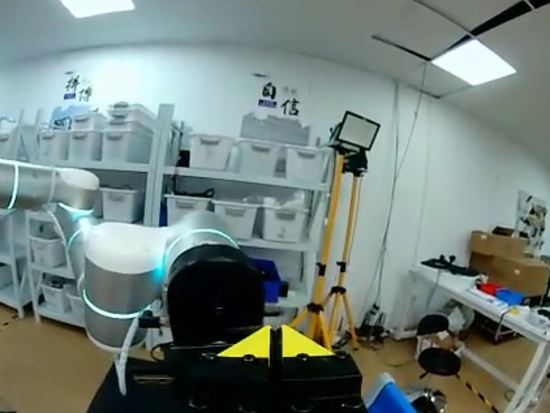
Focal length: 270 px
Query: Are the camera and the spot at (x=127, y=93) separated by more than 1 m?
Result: yep
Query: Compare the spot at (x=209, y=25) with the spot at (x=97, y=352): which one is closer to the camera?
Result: the spot at (x=97, y=352)
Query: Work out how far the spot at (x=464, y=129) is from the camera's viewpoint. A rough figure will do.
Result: 2.6 m
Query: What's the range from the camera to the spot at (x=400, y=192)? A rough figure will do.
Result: 2.5 m
